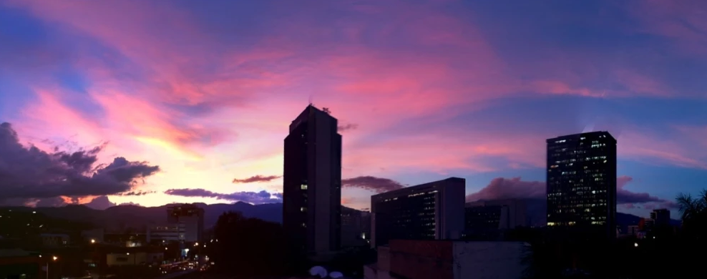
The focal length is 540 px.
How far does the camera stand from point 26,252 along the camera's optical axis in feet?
118

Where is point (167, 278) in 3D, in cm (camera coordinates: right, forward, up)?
(-1720, 5027, -1287)

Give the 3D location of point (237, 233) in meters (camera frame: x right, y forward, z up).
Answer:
(-14.43, 67.61, -11.72)

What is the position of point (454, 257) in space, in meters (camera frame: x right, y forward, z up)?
(4.08, 21.91, -4.75)

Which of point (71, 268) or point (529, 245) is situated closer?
point (529, 245)

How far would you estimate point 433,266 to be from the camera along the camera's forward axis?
964 inches

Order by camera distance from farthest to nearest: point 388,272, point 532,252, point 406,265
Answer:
point 388,272 → point 406,265 → point 532,252

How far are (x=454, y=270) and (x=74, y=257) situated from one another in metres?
48.2

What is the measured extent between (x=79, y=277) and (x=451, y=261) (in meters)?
38.7

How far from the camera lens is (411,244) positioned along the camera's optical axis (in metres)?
29.6

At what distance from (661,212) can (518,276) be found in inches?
2248

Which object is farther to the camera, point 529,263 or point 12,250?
point 12,250

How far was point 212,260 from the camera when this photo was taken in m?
70.9

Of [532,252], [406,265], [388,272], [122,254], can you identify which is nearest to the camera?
[532,252]

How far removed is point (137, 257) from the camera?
66.9 m

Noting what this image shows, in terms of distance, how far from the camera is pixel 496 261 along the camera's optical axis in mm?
22390

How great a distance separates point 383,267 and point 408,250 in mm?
9958

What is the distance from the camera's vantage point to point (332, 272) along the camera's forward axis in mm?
60200

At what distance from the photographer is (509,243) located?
73.5 feet

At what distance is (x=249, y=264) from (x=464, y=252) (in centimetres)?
4877

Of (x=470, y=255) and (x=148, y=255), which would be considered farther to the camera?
(x=148, y=255)

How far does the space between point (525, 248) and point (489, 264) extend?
1585mm

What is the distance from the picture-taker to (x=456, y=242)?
865 inches
